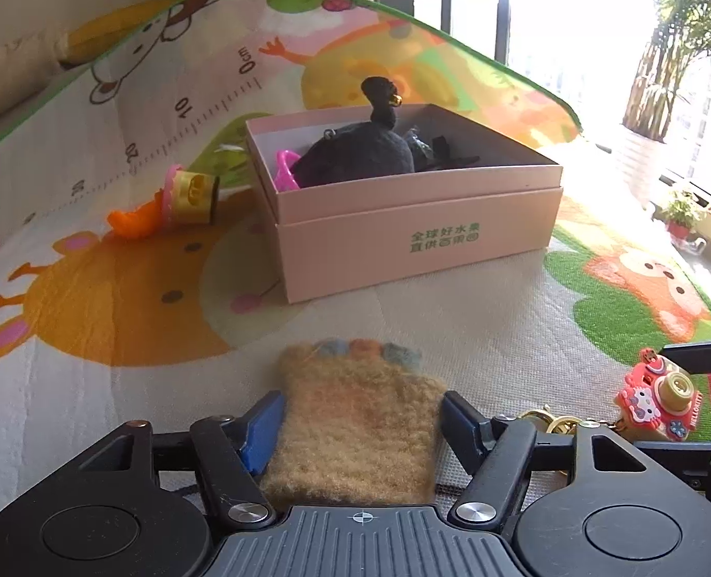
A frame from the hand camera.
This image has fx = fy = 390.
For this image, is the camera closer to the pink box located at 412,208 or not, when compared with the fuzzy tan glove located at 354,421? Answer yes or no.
No.
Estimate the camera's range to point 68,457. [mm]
132 millimetres.
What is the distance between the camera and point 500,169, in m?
0.215 metres.
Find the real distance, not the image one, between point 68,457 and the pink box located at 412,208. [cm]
21.9 centimetres.
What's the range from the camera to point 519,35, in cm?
215.3 centimetres.
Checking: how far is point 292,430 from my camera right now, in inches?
5.3 inches.
